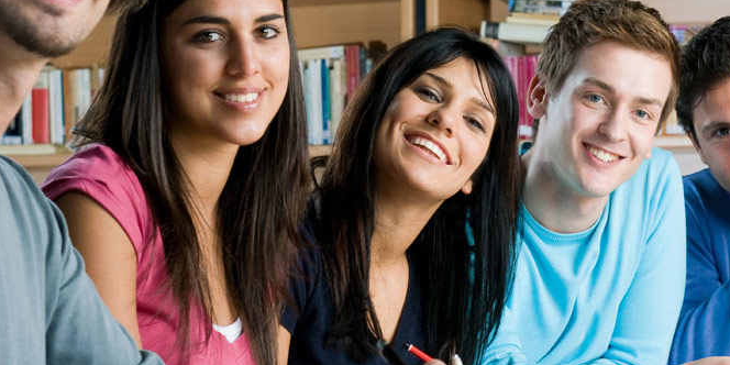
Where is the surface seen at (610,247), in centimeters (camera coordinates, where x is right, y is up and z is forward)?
(42, -11, 179)

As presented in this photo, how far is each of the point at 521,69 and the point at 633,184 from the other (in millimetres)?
1280

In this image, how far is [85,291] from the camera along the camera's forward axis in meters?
1.02

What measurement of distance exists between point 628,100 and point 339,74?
62.9 inches

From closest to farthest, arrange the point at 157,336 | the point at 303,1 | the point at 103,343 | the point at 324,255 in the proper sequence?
1. the point at 103,343
2. the point at 157,336
3. the point at 324,255
4. the point at 303,1

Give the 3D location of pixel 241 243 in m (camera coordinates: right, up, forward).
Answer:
(-0.17, -0.08, 1.46)

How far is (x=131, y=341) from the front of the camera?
1069mm

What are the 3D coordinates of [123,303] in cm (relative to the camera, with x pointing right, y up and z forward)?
(-28, -14, 124)

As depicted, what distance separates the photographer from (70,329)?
1002mm

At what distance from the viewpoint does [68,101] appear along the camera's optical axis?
3.49 meters

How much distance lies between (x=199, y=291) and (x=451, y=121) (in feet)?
1.64

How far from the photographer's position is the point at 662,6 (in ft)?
10.7

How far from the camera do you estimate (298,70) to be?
5.04ft

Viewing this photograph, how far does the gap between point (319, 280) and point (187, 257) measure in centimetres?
29

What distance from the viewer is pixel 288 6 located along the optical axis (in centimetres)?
151

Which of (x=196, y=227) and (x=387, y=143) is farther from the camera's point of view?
(x=387, y=143)

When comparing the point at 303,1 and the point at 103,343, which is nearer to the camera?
the point at 103,343

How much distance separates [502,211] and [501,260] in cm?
8

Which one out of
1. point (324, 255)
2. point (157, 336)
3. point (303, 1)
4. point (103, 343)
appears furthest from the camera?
point (303, 1)

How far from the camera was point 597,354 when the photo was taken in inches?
68.7

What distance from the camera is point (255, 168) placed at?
4.95 ft

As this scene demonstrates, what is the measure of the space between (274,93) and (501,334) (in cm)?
57

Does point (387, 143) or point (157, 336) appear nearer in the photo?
point (157, 336)
